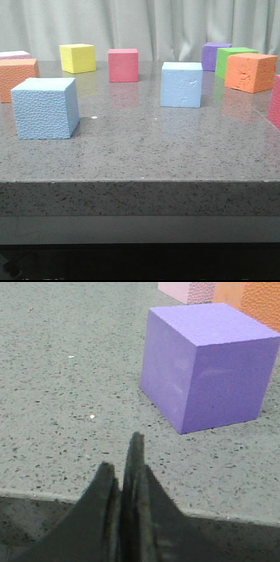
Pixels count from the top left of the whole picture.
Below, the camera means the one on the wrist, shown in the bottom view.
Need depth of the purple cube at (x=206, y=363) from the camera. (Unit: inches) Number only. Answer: 8.4
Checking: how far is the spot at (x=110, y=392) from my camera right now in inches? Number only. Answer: 10.6
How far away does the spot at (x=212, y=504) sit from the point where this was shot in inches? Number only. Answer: 7.6
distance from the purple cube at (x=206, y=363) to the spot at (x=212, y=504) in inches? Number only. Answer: 3.0
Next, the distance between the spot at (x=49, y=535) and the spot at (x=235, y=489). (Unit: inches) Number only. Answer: 5.7
